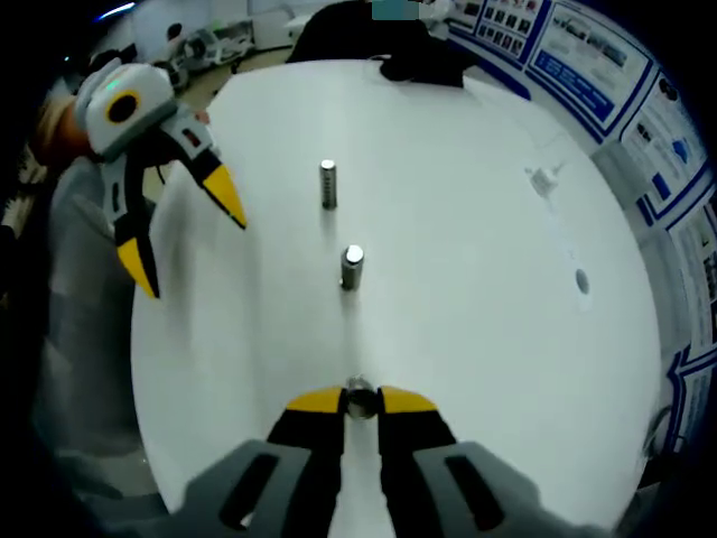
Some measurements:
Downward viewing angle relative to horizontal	66°
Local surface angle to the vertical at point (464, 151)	90°
